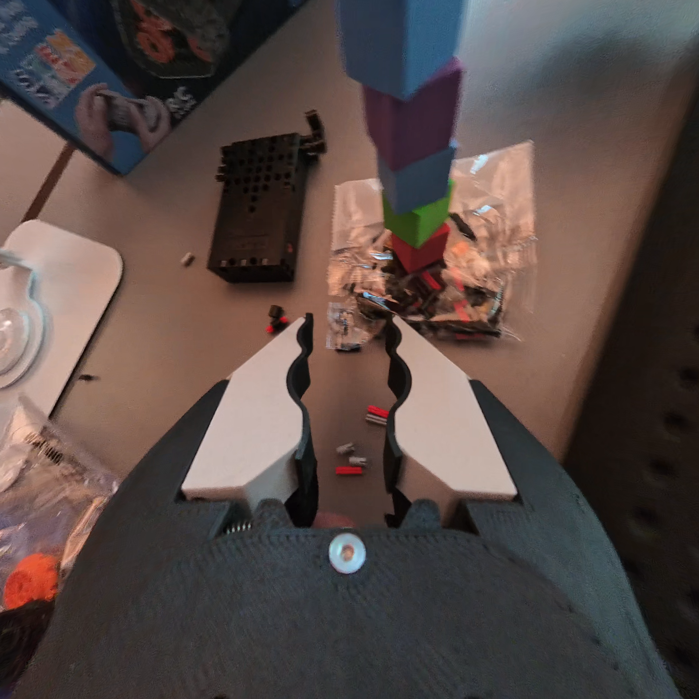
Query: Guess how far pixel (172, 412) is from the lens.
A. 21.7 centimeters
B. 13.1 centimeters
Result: A. 21.7 centimeters
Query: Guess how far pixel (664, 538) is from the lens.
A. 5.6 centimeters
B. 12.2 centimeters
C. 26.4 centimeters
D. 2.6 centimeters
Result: B. 12.2 centimeters
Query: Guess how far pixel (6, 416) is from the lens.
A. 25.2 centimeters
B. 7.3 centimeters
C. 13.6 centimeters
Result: A. 25.2 centimeters
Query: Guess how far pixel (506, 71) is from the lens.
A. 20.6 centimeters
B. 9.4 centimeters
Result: A. 20.6 centimeters
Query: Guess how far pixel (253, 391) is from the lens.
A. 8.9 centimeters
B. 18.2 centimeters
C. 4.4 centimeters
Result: A. 8.9 centimeters
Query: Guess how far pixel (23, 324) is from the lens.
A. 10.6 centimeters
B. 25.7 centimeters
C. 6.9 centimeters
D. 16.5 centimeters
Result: B. 25.7 centimeters
